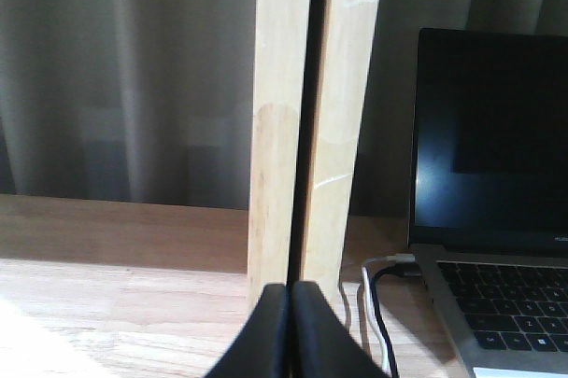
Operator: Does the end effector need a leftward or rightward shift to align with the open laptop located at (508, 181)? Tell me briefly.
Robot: Right.
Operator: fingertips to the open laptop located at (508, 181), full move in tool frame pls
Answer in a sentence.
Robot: It's 0.215 meters to the right, 0.077 meters down and 0.316 meters forward.
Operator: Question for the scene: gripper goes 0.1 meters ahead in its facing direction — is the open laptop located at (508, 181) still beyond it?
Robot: yep
